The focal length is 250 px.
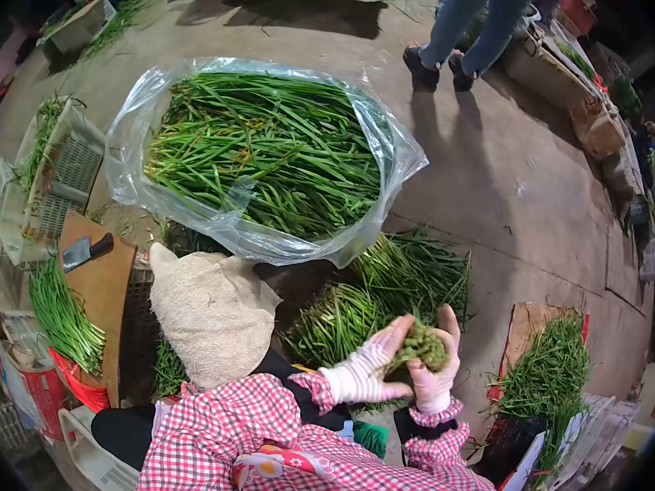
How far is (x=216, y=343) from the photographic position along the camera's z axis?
0.306 meters

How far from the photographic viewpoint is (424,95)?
0.907 metres

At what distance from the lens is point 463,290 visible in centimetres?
78.5

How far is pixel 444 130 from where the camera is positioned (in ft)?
2.839

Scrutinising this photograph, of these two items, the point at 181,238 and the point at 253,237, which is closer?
the point at 253,237

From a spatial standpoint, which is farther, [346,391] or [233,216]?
[233,216]

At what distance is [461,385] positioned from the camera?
78.2cm

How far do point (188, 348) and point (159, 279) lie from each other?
0.108m

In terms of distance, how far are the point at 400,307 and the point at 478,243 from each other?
437 mm

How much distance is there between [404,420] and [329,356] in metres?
0.298

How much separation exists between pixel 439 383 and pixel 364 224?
0.276 metres

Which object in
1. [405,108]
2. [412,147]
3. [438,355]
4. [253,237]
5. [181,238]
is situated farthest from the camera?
[405,108]

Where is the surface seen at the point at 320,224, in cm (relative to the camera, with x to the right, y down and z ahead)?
(-1.3, -3.8, 45.7)

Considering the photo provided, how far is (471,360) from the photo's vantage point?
0.785 metres

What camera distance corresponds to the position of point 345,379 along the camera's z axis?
1.028ft

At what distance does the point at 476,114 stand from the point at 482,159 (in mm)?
257

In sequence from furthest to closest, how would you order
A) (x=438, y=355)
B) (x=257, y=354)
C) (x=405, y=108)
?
(x=405, y=108) → (x=257, y=354) → (x=438, y=355)

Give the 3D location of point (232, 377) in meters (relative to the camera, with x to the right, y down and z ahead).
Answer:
(-0.135, 0.189, 0.306)

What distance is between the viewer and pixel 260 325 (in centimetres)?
39.0

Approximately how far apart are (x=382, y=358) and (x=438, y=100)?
106.3 cm

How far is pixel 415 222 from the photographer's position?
82.7cm

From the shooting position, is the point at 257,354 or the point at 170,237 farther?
the point at 170,237

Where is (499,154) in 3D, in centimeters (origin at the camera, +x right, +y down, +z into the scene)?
(75.3, -39.3, 86.1)
